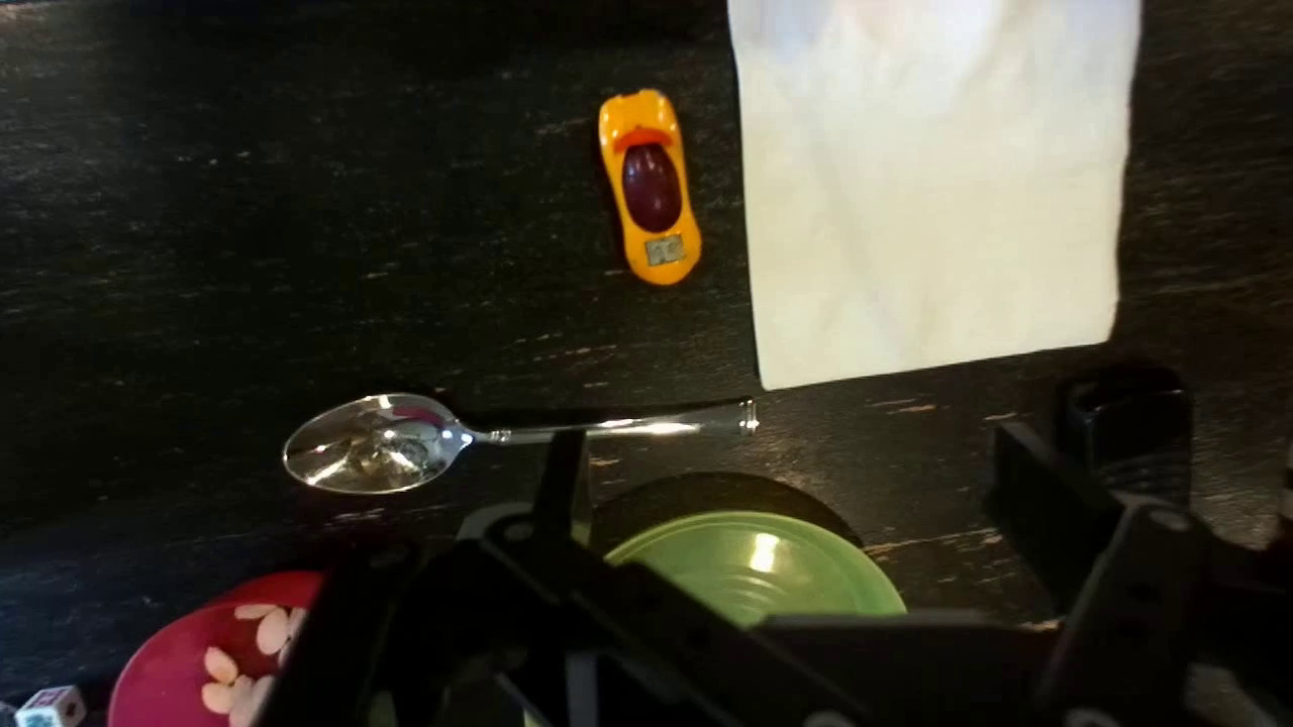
Input: Looking at the yellow toy car near <652, 191>, how wide is it? In centimeters, please.
Output: Maybe 2.8 centimeters.
Input: The yellow toy car near <652, 191> is how far from the camera? In centimeters, please.
Output: Approximately 28.4 centimeters.
Input: Actual length of the yellow toy car near <652, 191>, please. In centimeters, please.
Output: around 7.4 centimeters
